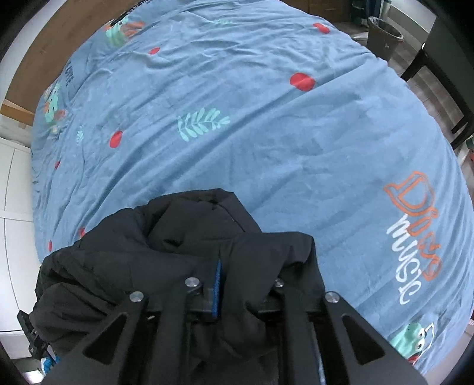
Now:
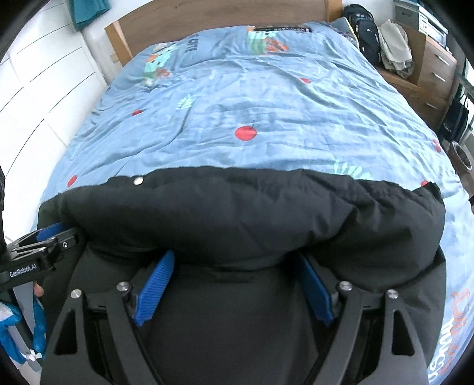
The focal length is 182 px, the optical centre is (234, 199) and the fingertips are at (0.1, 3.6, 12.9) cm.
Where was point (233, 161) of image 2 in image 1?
[112, 171]
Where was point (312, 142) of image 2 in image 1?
[158, 114]
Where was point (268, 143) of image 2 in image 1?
[128, 140]
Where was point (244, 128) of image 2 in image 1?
[114, 135]
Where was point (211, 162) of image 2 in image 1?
[104, 179]
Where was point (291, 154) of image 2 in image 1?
[142, 138]
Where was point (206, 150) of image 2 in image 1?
[99, 170]
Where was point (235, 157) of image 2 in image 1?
[112, 166]
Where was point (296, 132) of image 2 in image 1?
[146, 113]
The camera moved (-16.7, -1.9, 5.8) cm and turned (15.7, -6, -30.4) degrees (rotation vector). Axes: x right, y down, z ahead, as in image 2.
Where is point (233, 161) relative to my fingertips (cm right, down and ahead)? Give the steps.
In image 1: (112, 171)
Lens distortion: too large to triangulate
Depth ≈ 28.5 cm
Right of the camera ≈ -0.2 cm
Down from the camera ≈ -6.1 cm
From the fingertips = (right, down, depth) − fingertips = (-0.2, -6.1, 28.5) − (0.1, 3.6, 12.9) = (-0.3, -9.7, 15.6) cm
Would the fingertips close on that exact spot? no
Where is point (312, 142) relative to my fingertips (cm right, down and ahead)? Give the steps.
In image 1: (158, 114)
Lens distortion: too large to triangulate
Depth ≈ 28.3 cm
Right of the camera ≈ 13.5 cm
Down from the camera ≈ -9.8 cm
From the fingertips = (right, down, depth) − fingertips = (13.5, -9.8, 28.3) − (0.1, 3.6, 12.9) = (13.4, -13.4, 15.4) cm
Would the fingertips close on that exact spot? no
